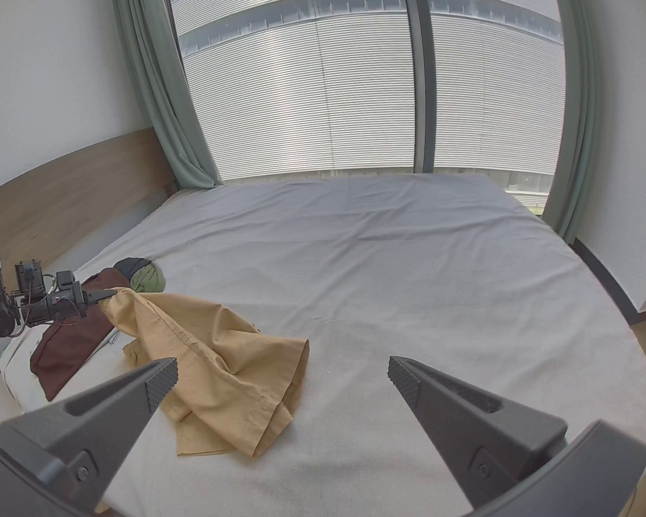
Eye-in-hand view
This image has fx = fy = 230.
Operator: The point at 410,58 to the point at 130,112, how far? In centimetres, please.
Robot: 171.4 cm
Operator: The point at 137,348 to the point at 241,333, how far? In centimetres, please.
Robot: 28.1 cm
Operator: The point at 459,298 to the point at 317,254, how far? In centimetres, please.
Robot: 38.6 cm
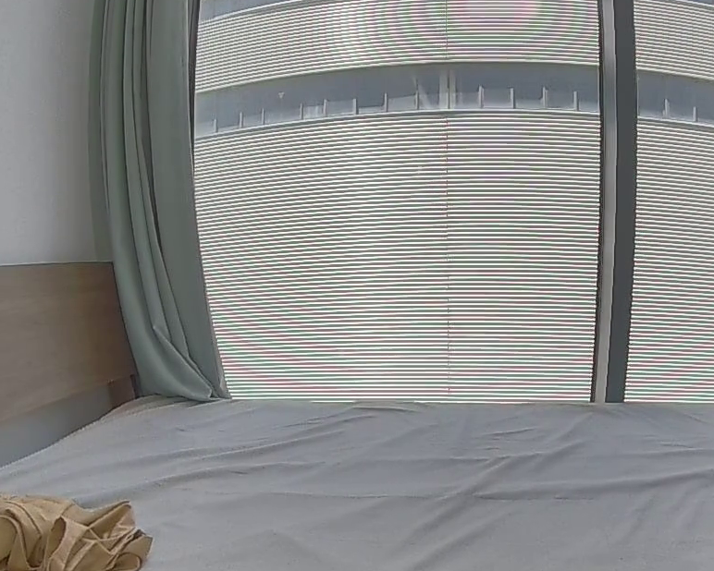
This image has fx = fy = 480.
Operator: The point at 572,66 to the point at 668,393, how far? In centimetres, please.
Robot: 112.2 cm
Operator: The point at 683,77 to the point at 190,92, how far? In centimetres, please.
Robot: 159.7 cm
Operator: The point at 276,61 to the point at 697,138, how far? In centimetres, please.
Robot: 138.5 cm
